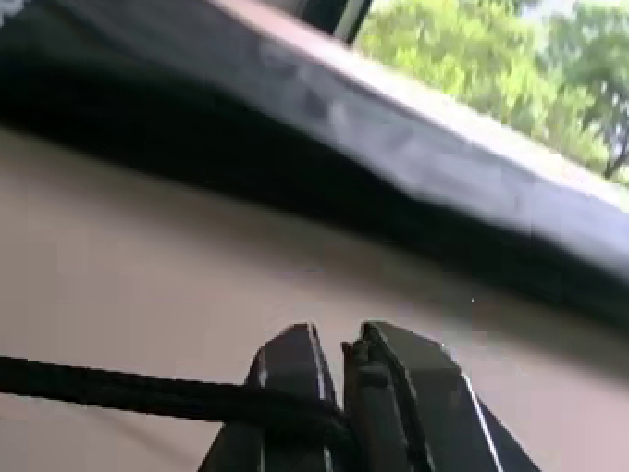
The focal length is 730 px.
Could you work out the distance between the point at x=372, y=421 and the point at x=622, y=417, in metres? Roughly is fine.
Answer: 0.34 m.
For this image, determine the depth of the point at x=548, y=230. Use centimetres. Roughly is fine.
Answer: 40 cm.
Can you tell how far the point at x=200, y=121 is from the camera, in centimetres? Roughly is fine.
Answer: 35 cm.
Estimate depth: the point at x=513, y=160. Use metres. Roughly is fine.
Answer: 0.45 m.
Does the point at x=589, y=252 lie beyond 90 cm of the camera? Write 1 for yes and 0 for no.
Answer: 0
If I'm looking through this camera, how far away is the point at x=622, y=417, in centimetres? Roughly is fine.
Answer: 37 cm.
